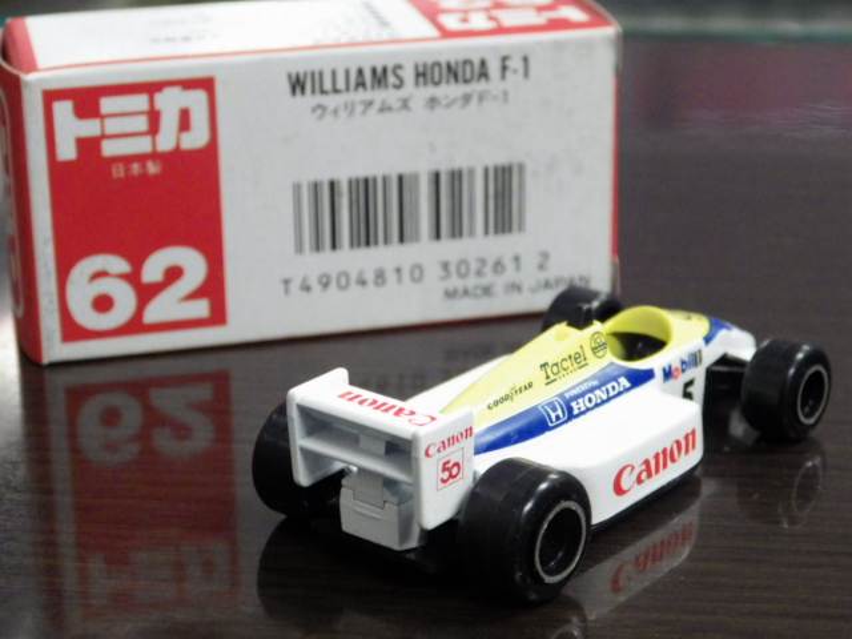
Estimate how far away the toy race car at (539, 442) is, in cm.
24.2
